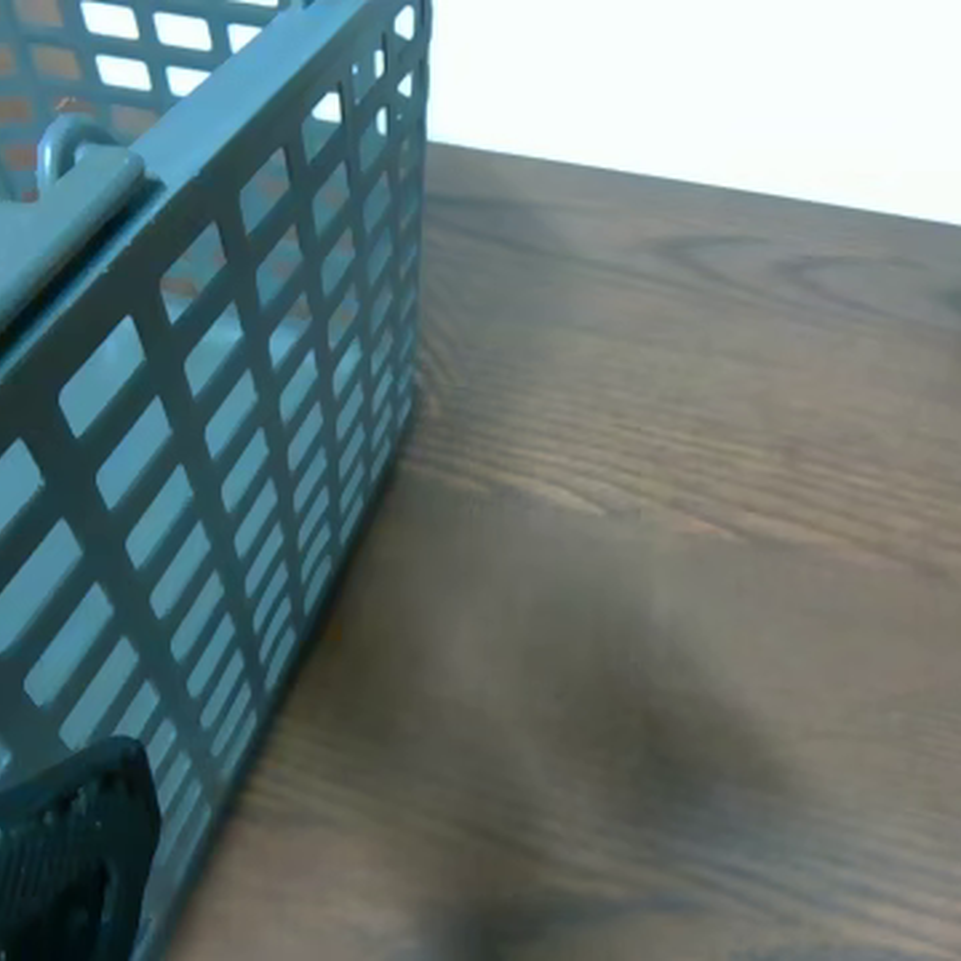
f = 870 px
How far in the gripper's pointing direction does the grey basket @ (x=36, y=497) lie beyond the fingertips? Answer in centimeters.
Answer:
Approximately 6.6cm.
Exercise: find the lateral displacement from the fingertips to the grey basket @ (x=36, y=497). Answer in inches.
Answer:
3.7in to the left, roughly.
